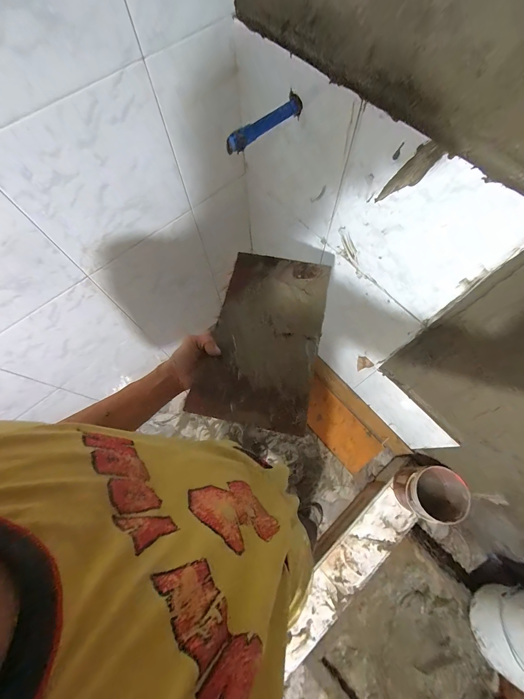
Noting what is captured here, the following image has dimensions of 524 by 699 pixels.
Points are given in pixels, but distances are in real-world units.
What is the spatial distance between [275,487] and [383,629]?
998 millimetres

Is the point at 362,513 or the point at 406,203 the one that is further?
the point at 362,513

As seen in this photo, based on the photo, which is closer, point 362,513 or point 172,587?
point 172,587

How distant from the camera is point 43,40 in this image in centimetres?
37.6

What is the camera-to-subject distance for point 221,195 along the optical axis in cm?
79.2

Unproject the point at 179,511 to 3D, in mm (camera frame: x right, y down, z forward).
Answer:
(-78, 154, 276)

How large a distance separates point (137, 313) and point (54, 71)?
1.906ft

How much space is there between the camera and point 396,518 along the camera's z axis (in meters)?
1.10

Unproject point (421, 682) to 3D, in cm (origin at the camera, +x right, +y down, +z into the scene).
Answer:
(54.0, 112.6, 98.3)

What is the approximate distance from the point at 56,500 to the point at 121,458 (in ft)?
0.24

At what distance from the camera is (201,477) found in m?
0.36

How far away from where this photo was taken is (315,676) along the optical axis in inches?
40.06

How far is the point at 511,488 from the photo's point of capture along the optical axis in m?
0.81

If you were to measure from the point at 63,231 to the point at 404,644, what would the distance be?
5.269ft

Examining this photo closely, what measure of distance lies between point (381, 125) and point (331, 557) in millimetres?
1272

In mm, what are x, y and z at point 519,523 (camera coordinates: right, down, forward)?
(794, 535, 894)

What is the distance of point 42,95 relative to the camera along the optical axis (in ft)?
1.36

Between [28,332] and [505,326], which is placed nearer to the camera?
[505,326]

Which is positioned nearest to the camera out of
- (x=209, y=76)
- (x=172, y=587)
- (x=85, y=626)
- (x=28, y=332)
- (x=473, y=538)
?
(x=85, y=626)

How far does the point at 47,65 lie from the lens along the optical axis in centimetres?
39.5

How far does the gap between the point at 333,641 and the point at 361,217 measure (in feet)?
4.47

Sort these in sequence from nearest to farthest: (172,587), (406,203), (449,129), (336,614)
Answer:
(172,587) → (449,129) → (406,203) → (336,614)

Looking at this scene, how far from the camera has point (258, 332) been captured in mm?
537
